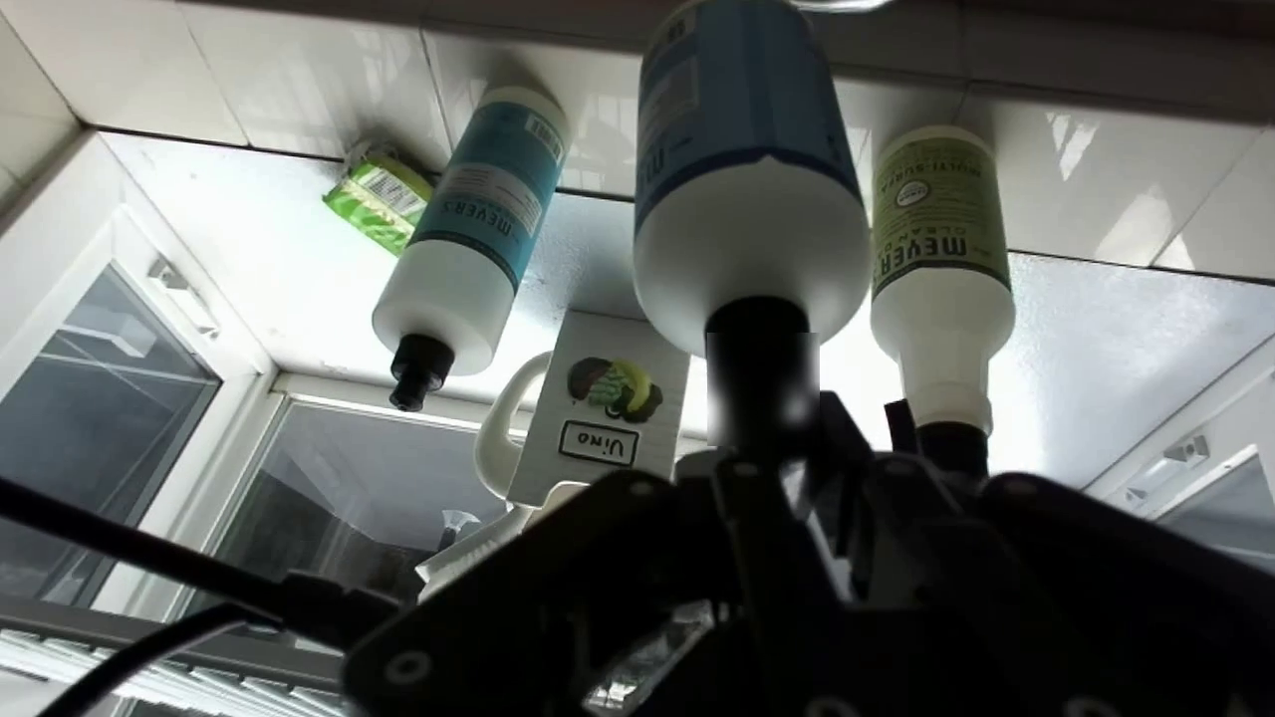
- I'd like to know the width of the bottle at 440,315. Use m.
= 0.058
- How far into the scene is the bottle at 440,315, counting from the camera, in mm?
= 348
